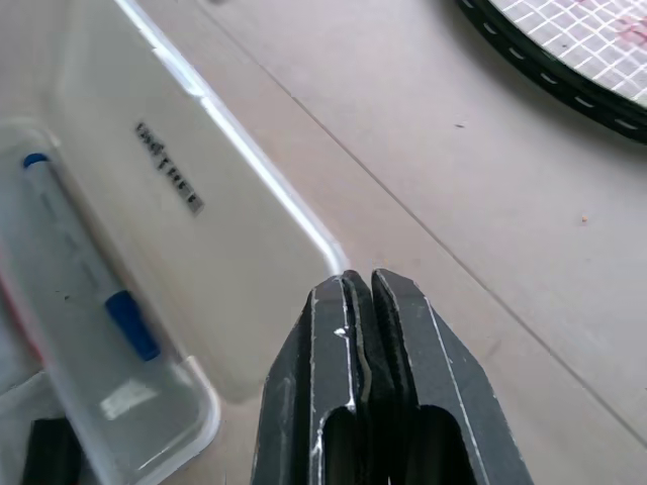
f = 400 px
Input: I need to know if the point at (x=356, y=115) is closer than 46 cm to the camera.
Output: yes
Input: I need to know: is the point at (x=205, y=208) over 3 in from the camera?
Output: yes
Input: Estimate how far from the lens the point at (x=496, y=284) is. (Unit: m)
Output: 0.199
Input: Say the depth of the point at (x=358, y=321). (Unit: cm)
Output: 7.3
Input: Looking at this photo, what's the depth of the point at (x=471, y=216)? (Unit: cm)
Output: 21.2
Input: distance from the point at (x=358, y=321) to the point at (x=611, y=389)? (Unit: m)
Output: 0.174
